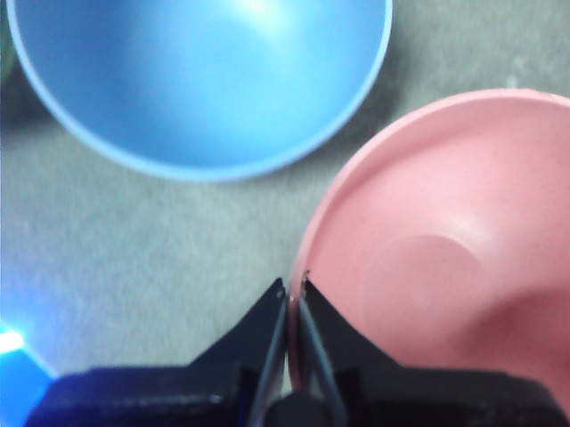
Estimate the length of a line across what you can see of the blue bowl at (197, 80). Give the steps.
Actual size ≈ 12.4 cm
Edge pixels: (35, 90), (369, 90)
Apparent size = 369 - 35 = 334 px
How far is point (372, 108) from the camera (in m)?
0.239
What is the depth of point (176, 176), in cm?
15.1
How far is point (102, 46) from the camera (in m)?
0.186
